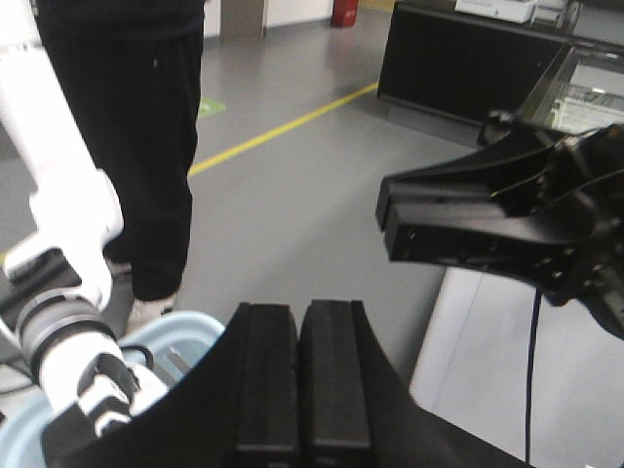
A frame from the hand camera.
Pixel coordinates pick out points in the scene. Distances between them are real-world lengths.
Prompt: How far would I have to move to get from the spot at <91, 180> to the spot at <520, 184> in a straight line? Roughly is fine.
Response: 55 cm.

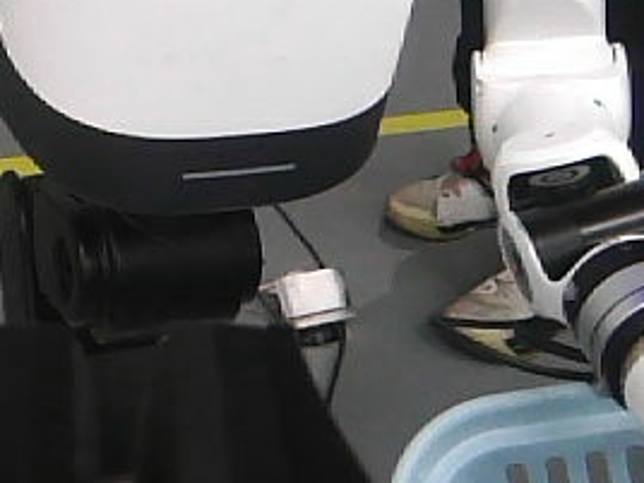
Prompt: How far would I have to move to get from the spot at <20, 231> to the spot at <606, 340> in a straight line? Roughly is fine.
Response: 62 cm.

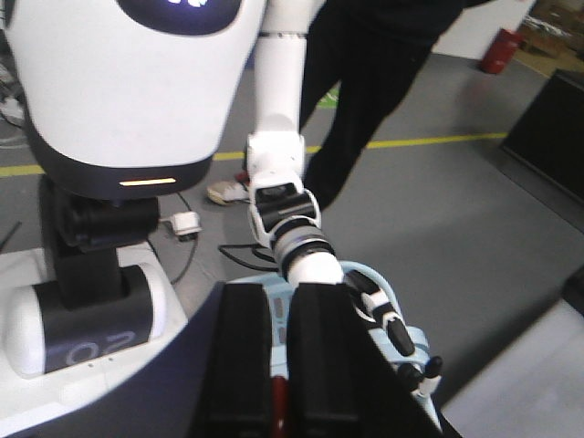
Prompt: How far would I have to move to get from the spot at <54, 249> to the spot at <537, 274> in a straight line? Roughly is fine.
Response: 238 cm.

